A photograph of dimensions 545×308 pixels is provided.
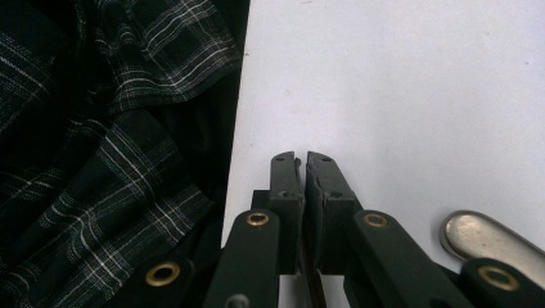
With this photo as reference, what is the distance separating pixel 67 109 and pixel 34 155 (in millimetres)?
36

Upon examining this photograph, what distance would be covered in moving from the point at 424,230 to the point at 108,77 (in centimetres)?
22.2

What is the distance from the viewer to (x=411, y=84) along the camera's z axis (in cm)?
12.8

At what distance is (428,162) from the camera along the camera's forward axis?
0.11 meters

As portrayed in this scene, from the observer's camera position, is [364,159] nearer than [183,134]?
Yes

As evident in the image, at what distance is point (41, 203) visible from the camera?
0.17 meters

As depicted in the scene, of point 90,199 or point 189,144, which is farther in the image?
point 189,144

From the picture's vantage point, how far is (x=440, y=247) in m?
0.10

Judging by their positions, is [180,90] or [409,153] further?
[180,90]

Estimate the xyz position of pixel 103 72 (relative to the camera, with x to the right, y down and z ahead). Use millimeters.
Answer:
(-126, -61, 207)

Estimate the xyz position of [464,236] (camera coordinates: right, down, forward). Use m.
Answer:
(0.067, 0.029, 0.097)

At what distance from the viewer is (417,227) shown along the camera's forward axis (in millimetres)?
104

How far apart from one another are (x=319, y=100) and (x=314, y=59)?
0.93 inches

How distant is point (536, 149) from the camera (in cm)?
11.2

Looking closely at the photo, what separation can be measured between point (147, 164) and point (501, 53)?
0.703 feet

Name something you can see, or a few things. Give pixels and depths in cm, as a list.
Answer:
- metal handle [489, 239]: 9.6 cm

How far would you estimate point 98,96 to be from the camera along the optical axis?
20.7 centimetres

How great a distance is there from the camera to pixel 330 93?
0.13 m
